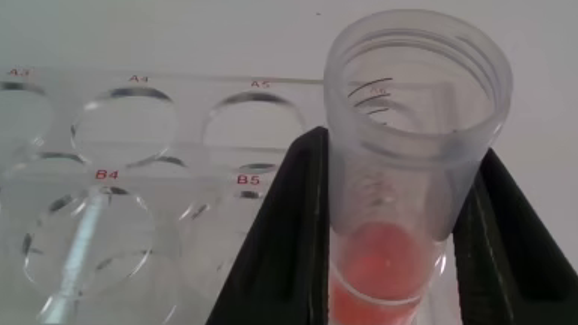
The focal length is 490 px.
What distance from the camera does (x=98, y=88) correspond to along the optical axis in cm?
15.1

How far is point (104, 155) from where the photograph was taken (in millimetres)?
137

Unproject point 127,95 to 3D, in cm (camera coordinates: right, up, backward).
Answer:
(-4.7, 2.0, -15.0)

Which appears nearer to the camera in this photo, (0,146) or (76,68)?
(0,146)

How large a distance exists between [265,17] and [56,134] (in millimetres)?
167

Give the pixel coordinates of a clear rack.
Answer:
(17, 242)

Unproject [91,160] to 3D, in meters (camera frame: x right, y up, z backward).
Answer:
(-0.053, 0.001, -0.137)

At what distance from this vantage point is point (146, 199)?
13.0 centimetres

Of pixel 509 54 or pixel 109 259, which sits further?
pixel 509 54

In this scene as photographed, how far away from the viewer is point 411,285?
0.12 m

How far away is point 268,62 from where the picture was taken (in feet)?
0.85

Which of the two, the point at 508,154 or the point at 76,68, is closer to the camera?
the point at 508,154

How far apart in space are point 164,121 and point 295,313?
8.6 centimetres

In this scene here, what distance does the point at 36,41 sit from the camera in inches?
10.57

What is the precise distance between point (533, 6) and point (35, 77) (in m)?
0.28

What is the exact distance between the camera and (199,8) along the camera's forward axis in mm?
285

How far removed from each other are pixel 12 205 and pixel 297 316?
0.09 m

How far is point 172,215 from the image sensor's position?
0.416ft
